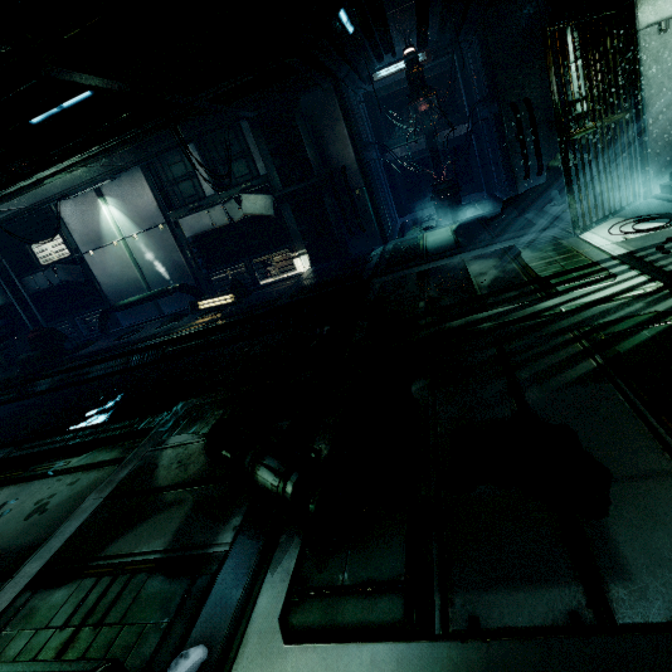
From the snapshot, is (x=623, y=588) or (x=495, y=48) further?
(x=495, y=48)

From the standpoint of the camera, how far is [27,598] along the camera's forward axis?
3185mm

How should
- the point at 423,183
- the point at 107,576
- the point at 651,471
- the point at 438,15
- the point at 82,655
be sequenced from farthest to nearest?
the point at 423,183 → the point at 438,15 → the point at 107,576 → the point at 82,655 → the point at 651,471

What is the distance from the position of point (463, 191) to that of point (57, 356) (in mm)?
14192

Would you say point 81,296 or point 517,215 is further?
point 81,296

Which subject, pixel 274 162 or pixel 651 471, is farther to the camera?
pixel 274 162

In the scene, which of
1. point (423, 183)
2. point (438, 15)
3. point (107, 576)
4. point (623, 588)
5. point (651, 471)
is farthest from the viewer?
point (423, 183)

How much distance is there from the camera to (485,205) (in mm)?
11913

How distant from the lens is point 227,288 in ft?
42.3

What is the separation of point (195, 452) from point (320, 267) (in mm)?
7835

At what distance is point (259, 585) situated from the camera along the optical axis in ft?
8.28

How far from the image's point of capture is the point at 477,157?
13160 millimetres

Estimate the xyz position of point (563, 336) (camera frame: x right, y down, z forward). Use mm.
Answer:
(2166, -9, 3762)

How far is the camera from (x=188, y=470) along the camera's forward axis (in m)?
3.99

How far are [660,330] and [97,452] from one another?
20.6 ft

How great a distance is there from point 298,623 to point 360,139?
1146cm

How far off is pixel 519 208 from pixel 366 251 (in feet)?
13.4

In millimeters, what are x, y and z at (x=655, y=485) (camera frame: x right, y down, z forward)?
(1722, 794, 2153)

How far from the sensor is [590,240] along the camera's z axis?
5.83 metres

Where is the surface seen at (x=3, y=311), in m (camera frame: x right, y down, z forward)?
(-11.36, -0.91, 14.17)

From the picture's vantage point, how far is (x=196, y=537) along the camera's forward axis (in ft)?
10.1

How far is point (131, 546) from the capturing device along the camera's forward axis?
3269 mm

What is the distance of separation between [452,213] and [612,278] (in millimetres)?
7585
